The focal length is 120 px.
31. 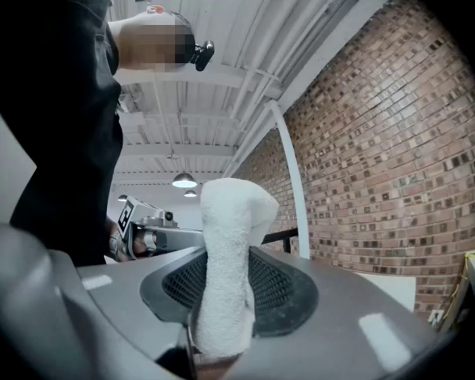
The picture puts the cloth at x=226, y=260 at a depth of 0.3 feet.
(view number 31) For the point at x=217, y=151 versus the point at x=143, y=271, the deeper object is the point at x=217, y=151.
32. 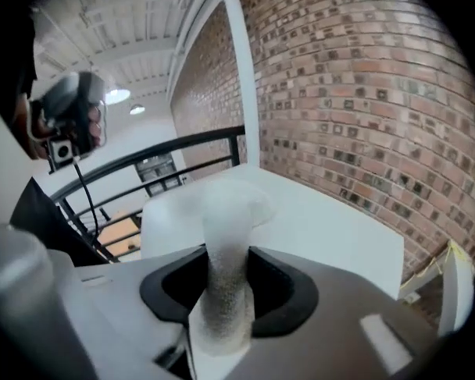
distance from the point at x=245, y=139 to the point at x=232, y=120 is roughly 0.9 feet
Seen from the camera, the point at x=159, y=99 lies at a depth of 9.7 feet.
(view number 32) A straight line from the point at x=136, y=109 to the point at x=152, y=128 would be 2.9 feet long.
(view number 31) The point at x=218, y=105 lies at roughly 5.7 feet from the camera.
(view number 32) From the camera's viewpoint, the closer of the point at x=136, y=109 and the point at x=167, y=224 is the point at x=167, y=224.
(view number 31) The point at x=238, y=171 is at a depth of 10.0 feet.
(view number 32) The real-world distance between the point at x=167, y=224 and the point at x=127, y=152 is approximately 15.6 feet.
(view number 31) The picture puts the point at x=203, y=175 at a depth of 14.8 feet.
